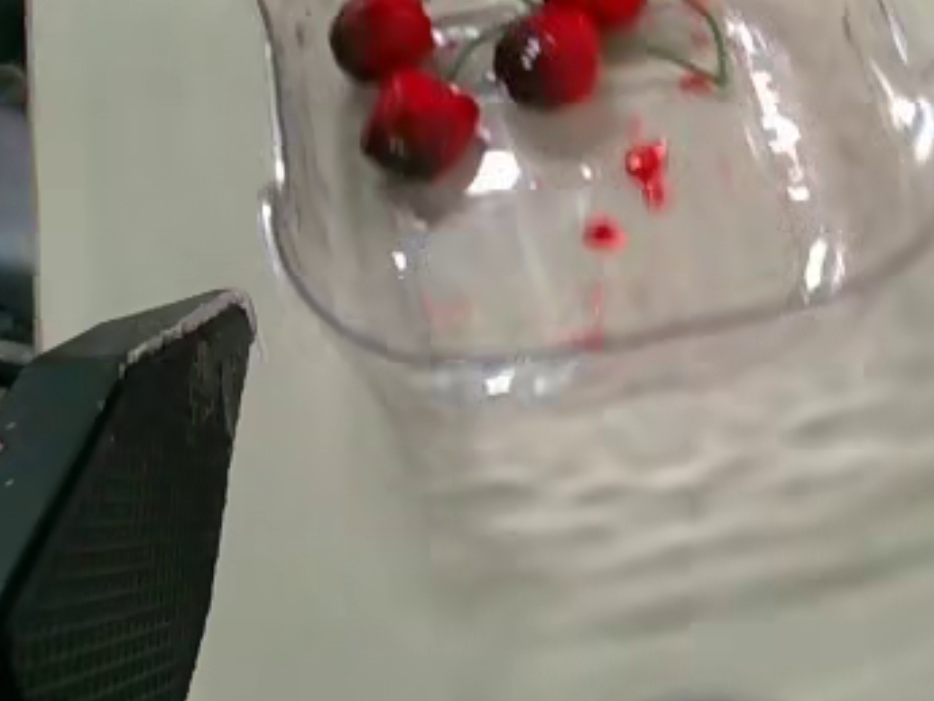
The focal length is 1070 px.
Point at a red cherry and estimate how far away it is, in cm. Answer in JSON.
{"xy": [383, 31], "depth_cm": 29.9}
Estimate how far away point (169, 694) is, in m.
0.08
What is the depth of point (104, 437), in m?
0.07
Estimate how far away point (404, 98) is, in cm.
29.0
